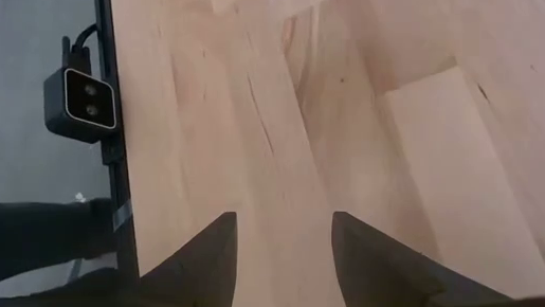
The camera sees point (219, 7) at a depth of 27.2 centimetres.
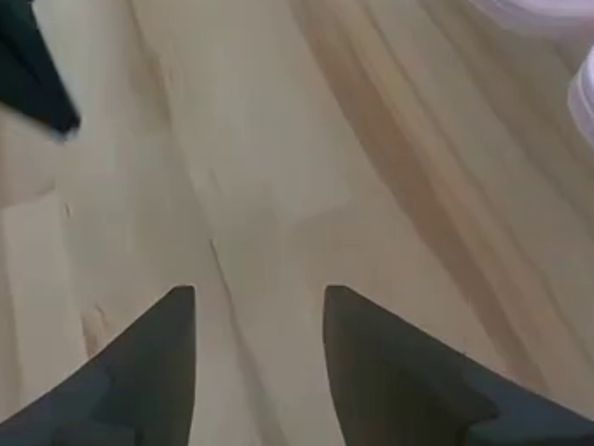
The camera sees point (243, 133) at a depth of 38.7 centimetres.
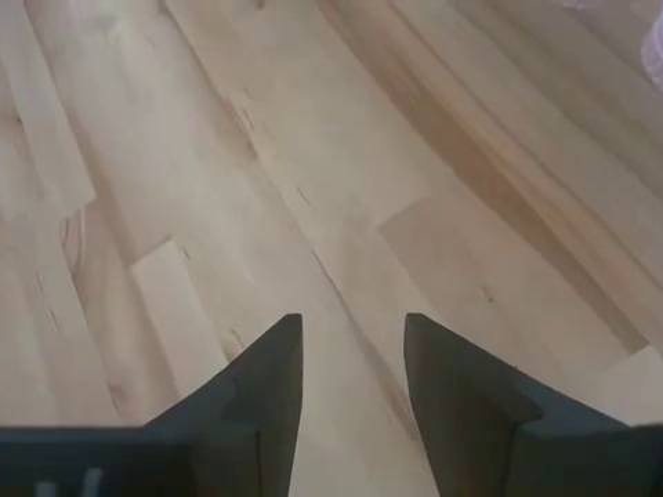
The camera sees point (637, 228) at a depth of 29.1 centimetres.
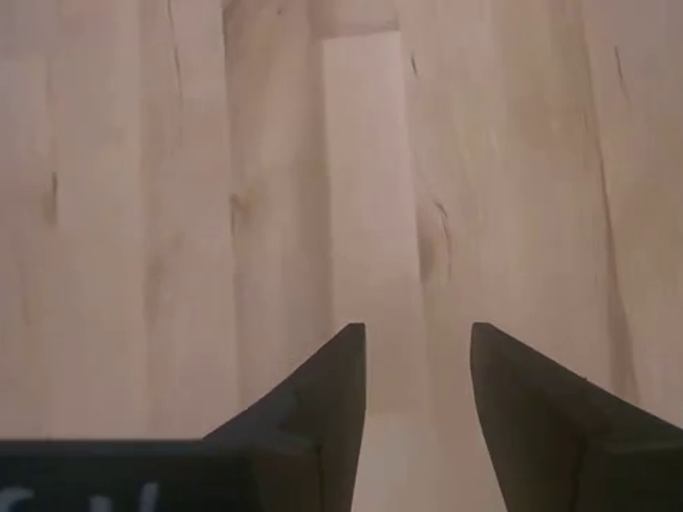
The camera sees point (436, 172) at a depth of 22.5 centimetres.
